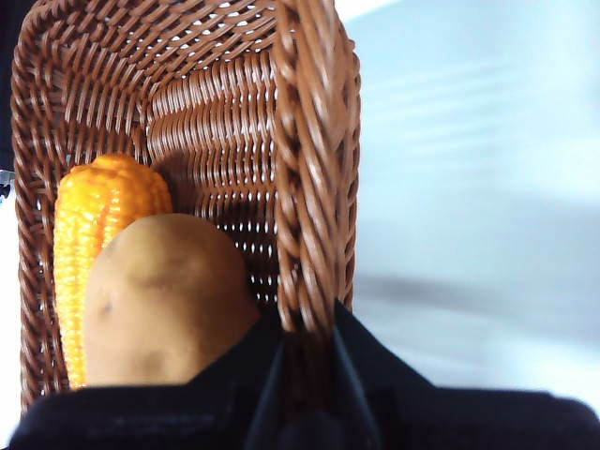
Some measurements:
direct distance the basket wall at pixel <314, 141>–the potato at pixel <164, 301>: 78 mm
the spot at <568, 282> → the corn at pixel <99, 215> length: 218 mm
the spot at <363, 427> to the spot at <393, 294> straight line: 185 mm
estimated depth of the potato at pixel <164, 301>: 142 mm
